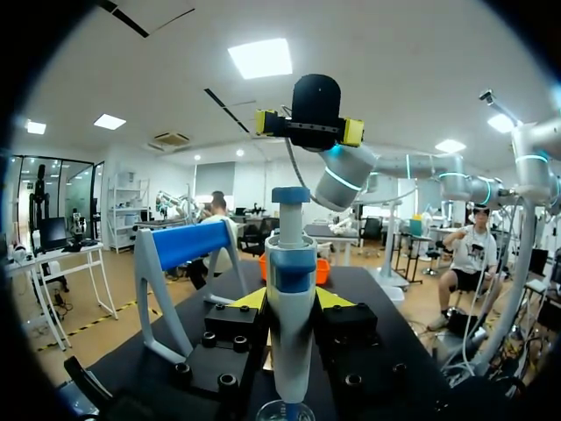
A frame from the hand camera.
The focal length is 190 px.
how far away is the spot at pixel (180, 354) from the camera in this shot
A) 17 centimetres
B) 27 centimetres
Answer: B)
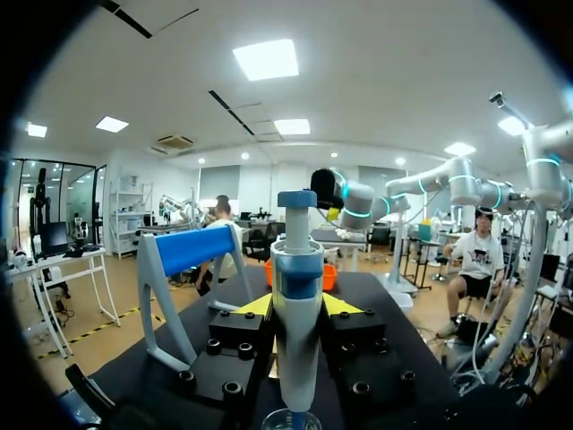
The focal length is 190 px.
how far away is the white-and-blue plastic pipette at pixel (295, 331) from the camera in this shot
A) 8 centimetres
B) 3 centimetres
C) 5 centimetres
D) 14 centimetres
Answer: A)
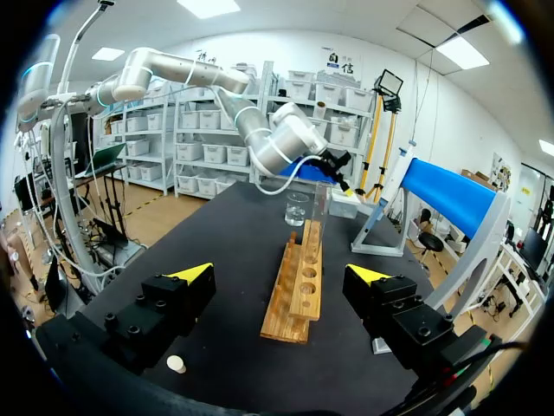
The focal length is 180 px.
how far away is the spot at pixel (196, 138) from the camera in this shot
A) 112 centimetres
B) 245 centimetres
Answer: B)
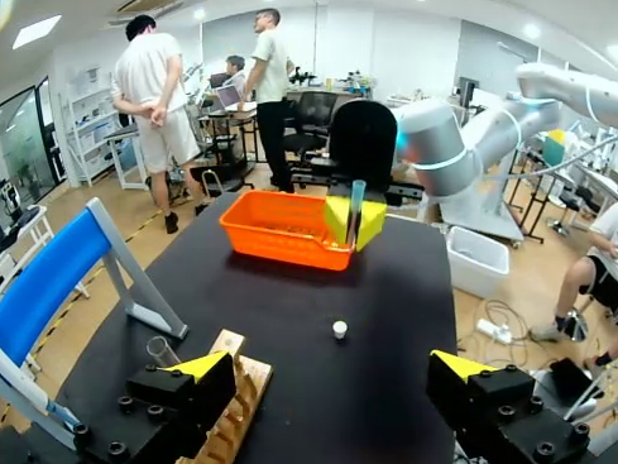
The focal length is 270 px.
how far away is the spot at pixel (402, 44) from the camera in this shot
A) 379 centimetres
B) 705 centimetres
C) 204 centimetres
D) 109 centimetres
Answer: A)
